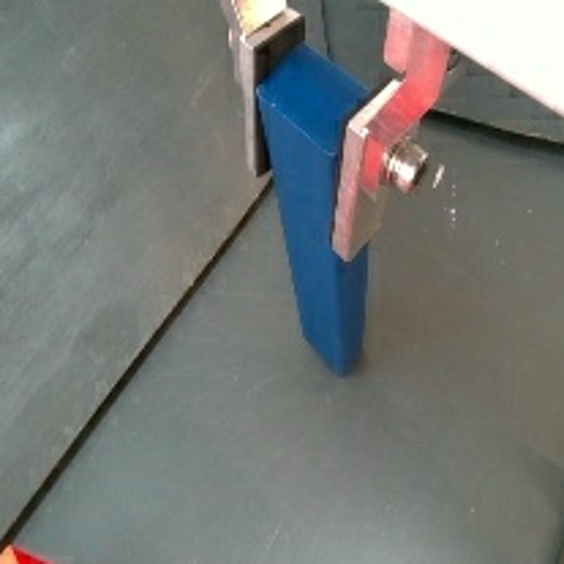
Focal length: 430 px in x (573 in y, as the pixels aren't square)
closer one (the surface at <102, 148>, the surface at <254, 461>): the surface at <254, 461>
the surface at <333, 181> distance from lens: 14.0 centimetres
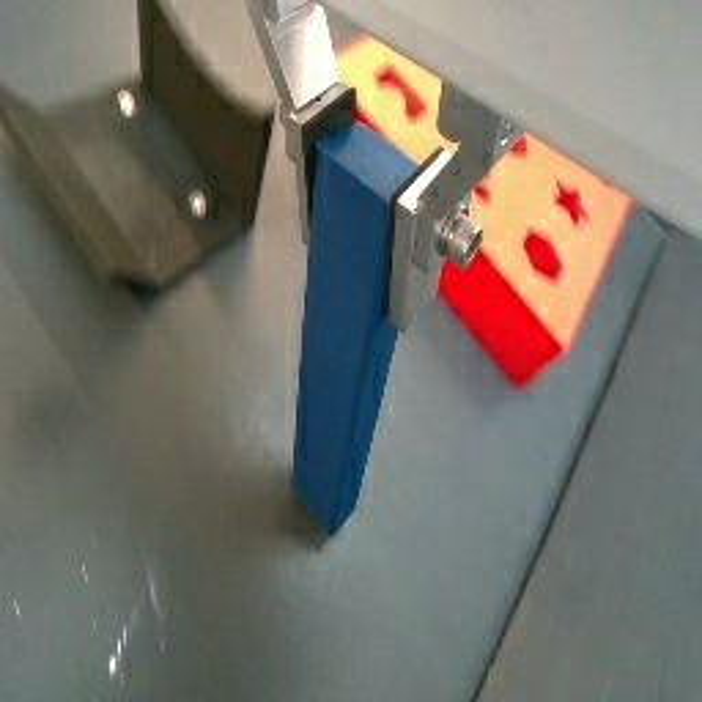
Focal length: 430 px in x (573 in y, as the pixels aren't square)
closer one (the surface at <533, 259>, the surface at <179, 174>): the surface at <179, 174>
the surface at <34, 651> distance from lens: 17.6 centimetres
